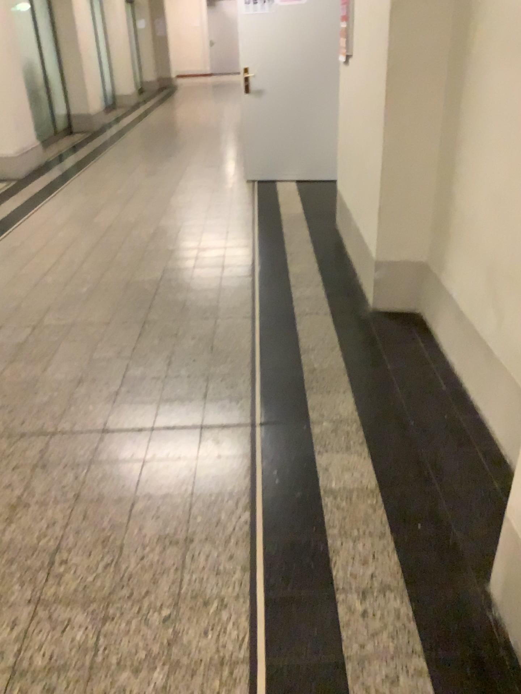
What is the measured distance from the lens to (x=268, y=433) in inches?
90.4

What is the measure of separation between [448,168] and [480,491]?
1551mm

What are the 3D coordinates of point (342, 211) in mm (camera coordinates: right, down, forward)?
(576, -893, 4047)

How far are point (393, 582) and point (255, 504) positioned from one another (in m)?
0.52

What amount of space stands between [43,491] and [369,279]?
2.05 m

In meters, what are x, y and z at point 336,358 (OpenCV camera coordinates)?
(0.37, 0.09, 2.80)

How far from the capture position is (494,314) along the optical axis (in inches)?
84.5

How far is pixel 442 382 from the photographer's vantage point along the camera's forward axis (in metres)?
2.57

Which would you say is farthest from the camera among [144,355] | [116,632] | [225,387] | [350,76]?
[350,76]

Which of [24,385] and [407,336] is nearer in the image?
[24,385]

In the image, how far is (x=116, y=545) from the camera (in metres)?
1.83

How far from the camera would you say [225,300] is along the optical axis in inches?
136

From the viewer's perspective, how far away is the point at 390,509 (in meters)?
1.91

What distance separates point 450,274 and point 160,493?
1.60m

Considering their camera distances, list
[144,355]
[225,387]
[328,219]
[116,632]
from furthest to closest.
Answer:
[328,219] → [144,355] → [225,387] → [116,632]

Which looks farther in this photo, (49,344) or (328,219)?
(328,219)

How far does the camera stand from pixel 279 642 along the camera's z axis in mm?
1508

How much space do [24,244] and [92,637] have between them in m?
3.83

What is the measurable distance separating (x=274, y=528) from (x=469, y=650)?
65 centimetres

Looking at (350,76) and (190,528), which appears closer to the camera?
(190,528)

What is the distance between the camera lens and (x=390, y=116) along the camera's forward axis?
2738 millimetres

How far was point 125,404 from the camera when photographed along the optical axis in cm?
254

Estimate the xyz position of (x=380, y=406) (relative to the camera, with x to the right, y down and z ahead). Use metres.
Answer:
(0.50, 0.28, 2.43)
